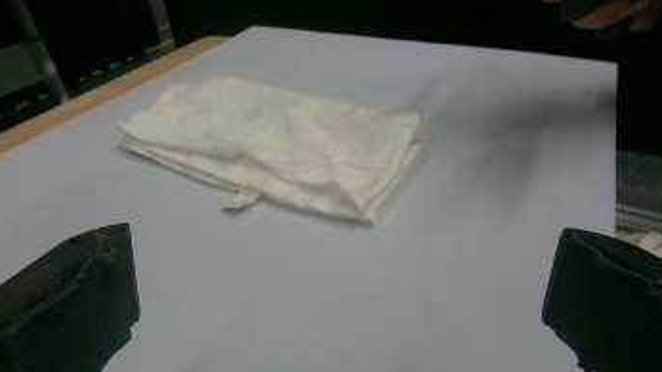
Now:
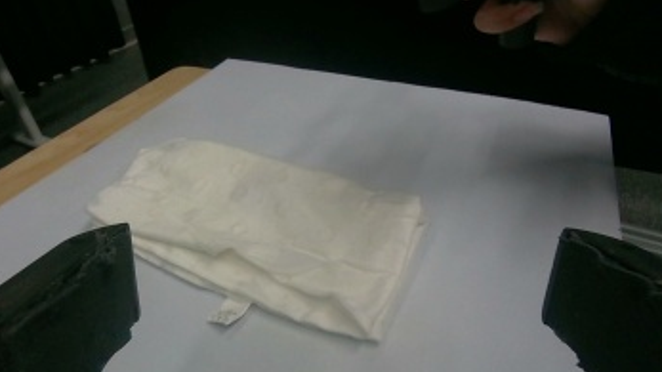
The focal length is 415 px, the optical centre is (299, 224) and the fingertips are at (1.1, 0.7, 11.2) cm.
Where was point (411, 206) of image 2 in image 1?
[409, 118]
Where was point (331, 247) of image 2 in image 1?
[334, 153]
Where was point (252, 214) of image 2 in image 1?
[265, 130]
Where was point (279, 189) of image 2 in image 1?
[290, 111]
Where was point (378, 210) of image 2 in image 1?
[379, 123]
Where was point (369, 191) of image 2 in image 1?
[371, 111]
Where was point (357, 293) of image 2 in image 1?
[355, 184]
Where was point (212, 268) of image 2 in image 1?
[227, 170]
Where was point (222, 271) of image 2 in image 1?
[235, 172]
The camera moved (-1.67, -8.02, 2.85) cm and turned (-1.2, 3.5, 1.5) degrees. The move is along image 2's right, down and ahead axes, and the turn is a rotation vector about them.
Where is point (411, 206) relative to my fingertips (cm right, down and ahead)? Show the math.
Match in image 1: (409, 118)
Lens distortion: small
With the camera's turn undone = (409, 118) rotated by (1.2, -3.5, -1.5) degrees = (380, 108)
Parallax in y = 108 - 206 = -98 px
Pixels from centre = 108 - 224 = -116 px
Depth = (focal length · move down - pixels from centre · move ahead) / parallax = (415 · (-8.02) - (-116) · 2.85) / (-98) = (-3328.3 - (-330.6)) / (-98) = -2997.7 / (-98) = 30.6 cm
Right of the camera = (x - centre x) · depth / focal length = (411 - 299) · 30.6 / 415 = 8.3 cm
Down from the camera = (y - centre y) · depth / focal length = (206 - 224) · 30.6 / 415 = -1.3 cm
Offset = (right, down, depth) - fingertips = (8.3, -1.3, 30.6) - (1.1, 0.7, 11.2) = (7.2, -2.0, 19.4) cm
If I closed now, would that point be between the fingertips? no
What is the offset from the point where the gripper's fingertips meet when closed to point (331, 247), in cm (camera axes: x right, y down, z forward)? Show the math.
Match in image 1: (334, 153)
Lens distortion: small
With the camera's turn undone = (334, 153) rotated by (1.2, -3.5, -1.5) degrees = (307, 144)
Parallax in y = 144 - 247 = -103 px
Pixels from centre = 144 - 224 = -80 px
Depth = (focal length · move down - pixels from centre · move ahead) / parallax = (415 · (-8.02) - (-80) · 2.85) / (-103) = (-3328.3 - (-228)) / (-103) = -3100.3 / (-103) = 30.1 cm
Right of the camera = (x - centre x) · depth / focal length = (331 - 299) · 30.1 / 415 = 2.3 cm
Down from the camera = (y - centre y) · depth / focal length = (247 - 224) · 30.1 / 415 = 1.7 cm
Offset = (right, down, depth) - fingertips = (2.3, 1.7, 30.1) - (1.1, 0.7, 11.2) = (1.2, 1.0, 18.9) cm
If I closed now, would that point be between the fingertips? no
